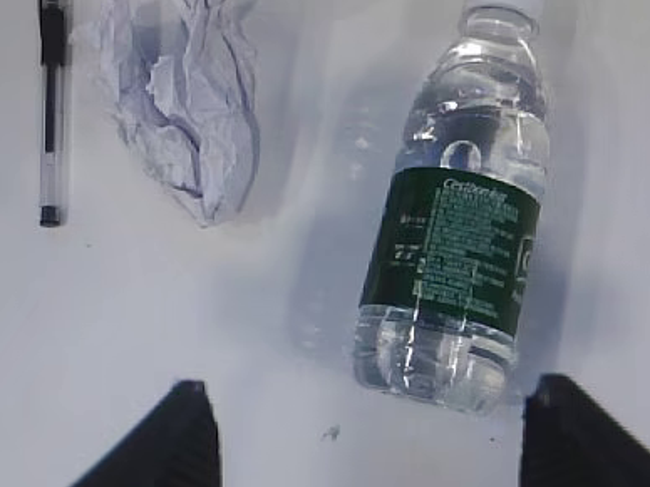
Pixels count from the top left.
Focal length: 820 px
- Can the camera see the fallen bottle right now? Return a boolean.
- True
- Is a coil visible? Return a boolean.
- False
